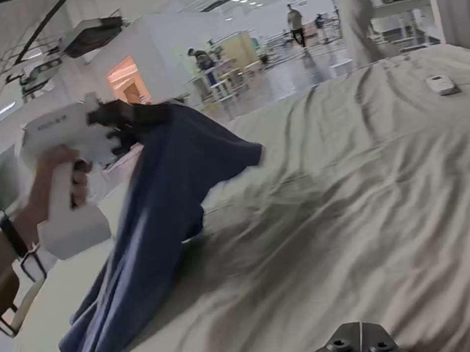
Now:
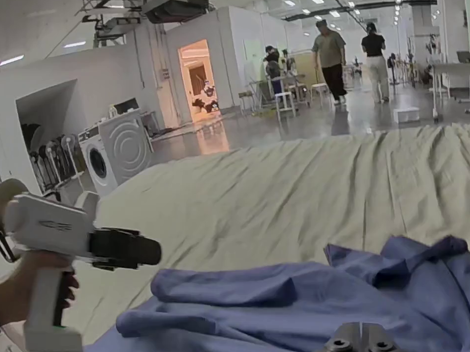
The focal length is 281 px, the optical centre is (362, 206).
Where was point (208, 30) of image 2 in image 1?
[130, 46]
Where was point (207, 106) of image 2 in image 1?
hidden
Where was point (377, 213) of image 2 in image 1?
[312, 154]
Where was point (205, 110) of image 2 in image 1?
hidden
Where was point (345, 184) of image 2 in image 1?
[281, 140]
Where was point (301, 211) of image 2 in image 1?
[245, 175]
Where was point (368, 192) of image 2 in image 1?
[303, 140]
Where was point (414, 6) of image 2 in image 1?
out of view
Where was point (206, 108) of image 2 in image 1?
hidden
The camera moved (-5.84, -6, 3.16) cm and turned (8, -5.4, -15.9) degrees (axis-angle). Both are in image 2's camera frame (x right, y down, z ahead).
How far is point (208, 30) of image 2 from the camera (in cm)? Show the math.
Match in image 1: (130, 46)
Lens distortion: too large to triangulate
Depth by eye ≈ 578.1 cm
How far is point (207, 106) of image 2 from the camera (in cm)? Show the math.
Match in image 1: hidden, so can't triangulate
Depth by eye ≈ 664.5 cm
